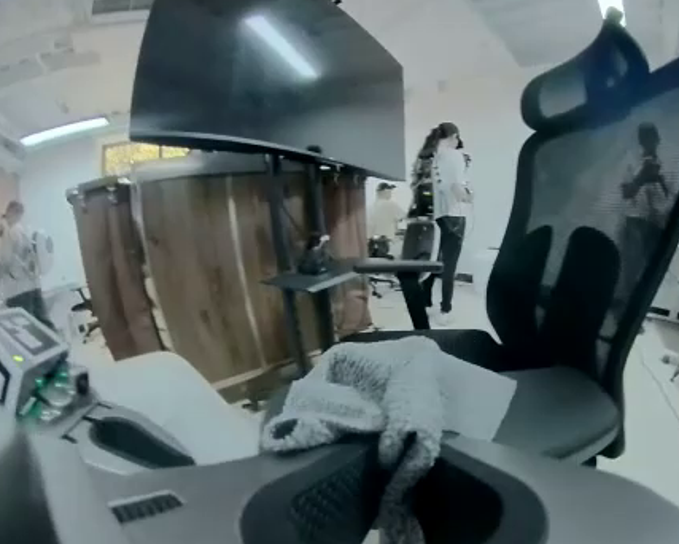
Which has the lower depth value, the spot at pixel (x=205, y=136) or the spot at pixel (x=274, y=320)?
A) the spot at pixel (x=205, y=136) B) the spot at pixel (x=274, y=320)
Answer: A)
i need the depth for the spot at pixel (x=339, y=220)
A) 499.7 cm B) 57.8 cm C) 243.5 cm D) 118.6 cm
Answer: D)
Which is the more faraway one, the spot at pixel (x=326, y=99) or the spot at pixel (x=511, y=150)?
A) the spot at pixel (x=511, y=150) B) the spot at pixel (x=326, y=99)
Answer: A)
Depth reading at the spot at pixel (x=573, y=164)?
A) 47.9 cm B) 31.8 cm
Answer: B)
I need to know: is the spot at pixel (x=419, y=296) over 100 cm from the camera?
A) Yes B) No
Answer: B)
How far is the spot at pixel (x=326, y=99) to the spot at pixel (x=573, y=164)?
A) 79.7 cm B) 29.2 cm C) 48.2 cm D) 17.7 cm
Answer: A)
